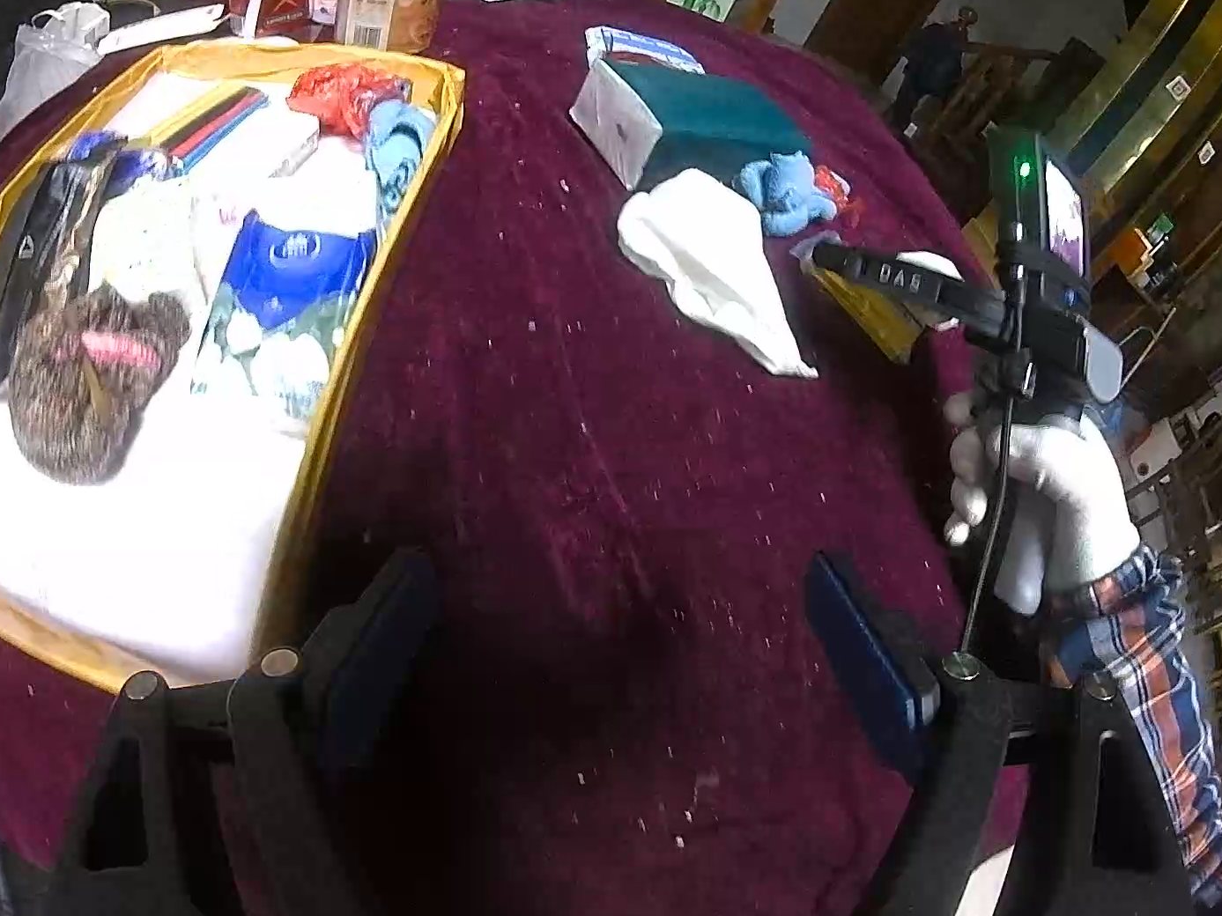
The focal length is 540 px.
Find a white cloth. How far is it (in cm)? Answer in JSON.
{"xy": [693, 234], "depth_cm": 24.9}
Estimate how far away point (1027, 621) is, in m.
0.194
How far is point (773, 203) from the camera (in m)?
0.317
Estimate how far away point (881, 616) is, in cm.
8.3
